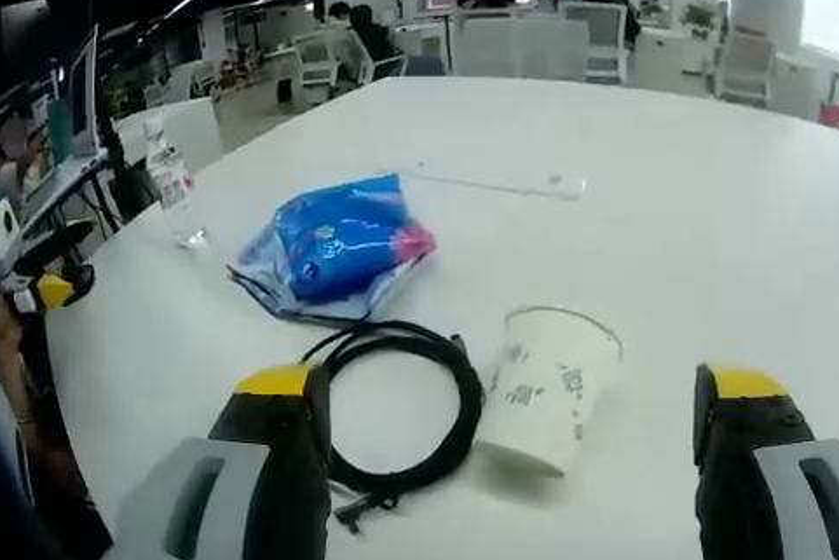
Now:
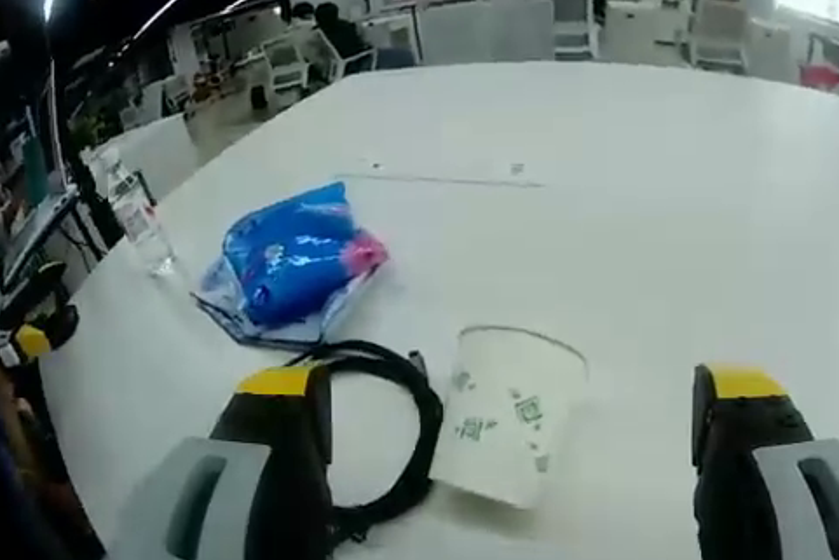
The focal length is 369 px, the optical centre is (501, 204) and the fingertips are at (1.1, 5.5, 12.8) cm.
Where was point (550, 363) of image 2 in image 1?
[592, 342]
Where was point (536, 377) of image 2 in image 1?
[579, 354]
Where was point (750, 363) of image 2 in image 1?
[752, 365]
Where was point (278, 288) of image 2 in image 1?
[327, 266]
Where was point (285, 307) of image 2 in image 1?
[333, 285]
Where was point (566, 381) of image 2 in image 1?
[603, 360]
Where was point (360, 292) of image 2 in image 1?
[406, 276]
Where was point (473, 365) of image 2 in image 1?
[526, 339]
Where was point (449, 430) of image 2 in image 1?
[500, 396]
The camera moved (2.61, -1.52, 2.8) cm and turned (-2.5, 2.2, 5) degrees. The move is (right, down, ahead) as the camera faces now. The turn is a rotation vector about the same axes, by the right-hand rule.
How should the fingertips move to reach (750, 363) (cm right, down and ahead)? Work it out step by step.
Same point in image 1: (752, 365)
Lens distortion: large, but it mostly cancels out here
Corrected for the turn = (752, 365) rotated by (2.5, -2.2, -5) degrees = (740, 322)
Shift in y = 322 - 363 = -41 px
Pixels from centre = 322 - 204 = 118 px
Depth = (focal length · move down - pixels from centre · move ahead) / shift = (369 · (-1.52) - 118 · 2.8) / (-41) = (-560.88 - 330.4) / (-41) = -891.28 / (-41) = 21.7 cm
Right of the camera ≈ 19.2 cm
Down from the camera ≈ 12.3 cm
From the fingertips = (right, down, depth) - fingertips = (19.2, 12.3, 21.7) - (1.1, 5.5, 12.8) = (18.1, 6.8, 8.9) cm
Would closing now pinch that exact spot? no
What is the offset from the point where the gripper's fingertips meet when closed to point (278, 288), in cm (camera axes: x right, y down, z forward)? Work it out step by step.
Same point in image 1: (327, 266)
Lens distortion: too large to triangulate
Depth ≈ 24.0 cm
Right of the camera ≈ -17.2 cm
Down from the camera ≈ 6.5 cm
From the fingertips = (right, down, depth) - fingertips = (-17.2, 6.5, 24.0) - (1.1, 5.5, 12.8) = (-18.3, 1.0, 11.2) cm
Would closing now pinch that exact spot? no
